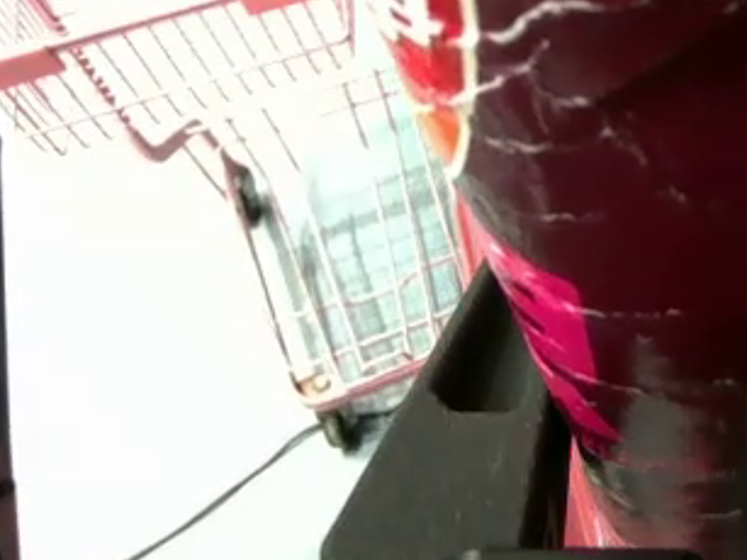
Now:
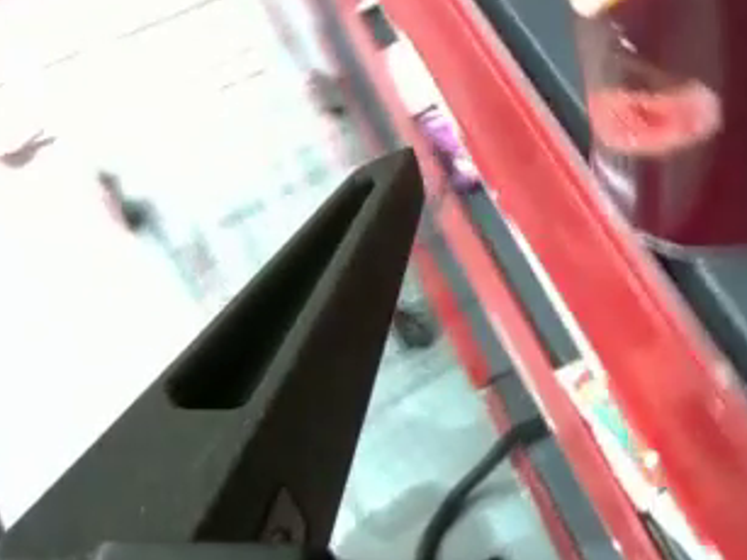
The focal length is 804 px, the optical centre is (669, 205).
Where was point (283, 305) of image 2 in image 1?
on the gripper
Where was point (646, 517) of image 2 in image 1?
out of view
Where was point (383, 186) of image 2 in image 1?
on the gripper
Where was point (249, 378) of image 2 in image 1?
on the gripper
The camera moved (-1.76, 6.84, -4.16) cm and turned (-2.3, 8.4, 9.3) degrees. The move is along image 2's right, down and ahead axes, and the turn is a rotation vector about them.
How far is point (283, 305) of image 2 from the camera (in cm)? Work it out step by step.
Match in image 1: it moves with the camera, so can't triangulate
Depth ≈ 9.1 cm
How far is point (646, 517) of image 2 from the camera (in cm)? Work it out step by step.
Match in image 1: out of view, so can't triangulate
Depth ≈ 56.9 cm
